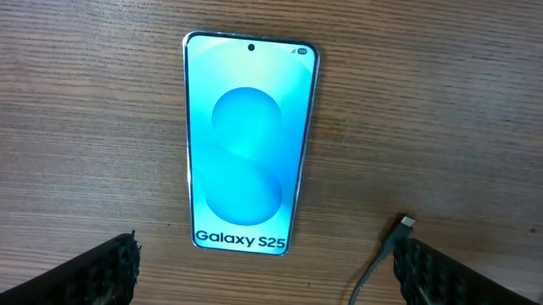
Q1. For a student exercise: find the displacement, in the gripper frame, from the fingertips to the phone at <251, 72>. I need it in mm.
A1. 10 mm left, 47 mm up and 78 mm forward to get there.

